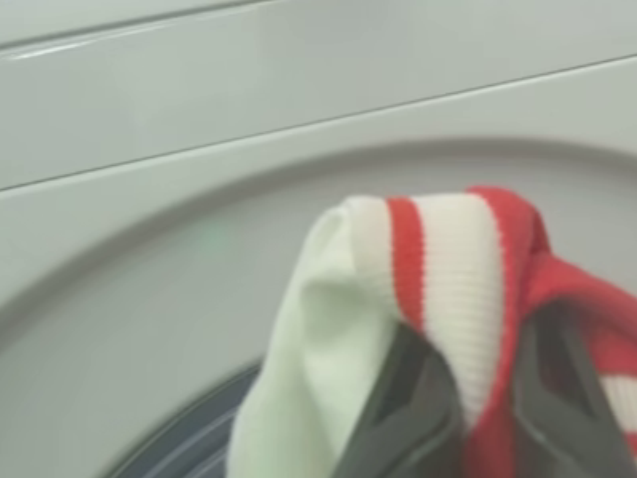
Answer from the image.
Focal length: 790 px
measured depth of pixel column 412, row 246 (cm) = 10
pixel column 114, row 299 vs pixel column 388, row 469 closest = pixel column 388, row 469
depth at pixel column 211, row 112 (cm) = 25
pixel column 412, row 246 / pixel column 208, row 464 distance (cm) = 21
